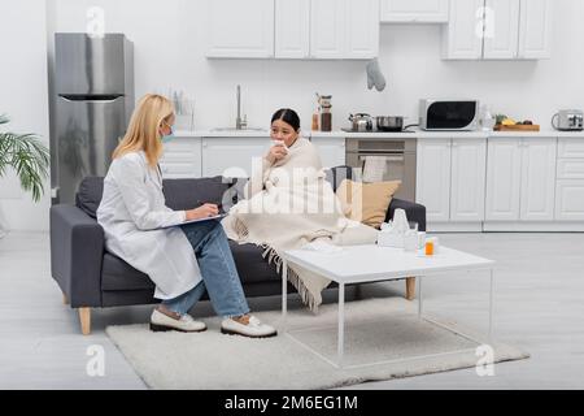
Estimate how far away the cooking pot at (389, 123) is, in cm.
684.8
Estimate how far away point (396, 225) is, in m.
3.818
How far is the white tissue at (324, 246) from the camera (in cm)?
375.6
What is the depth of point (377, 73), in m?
6.906
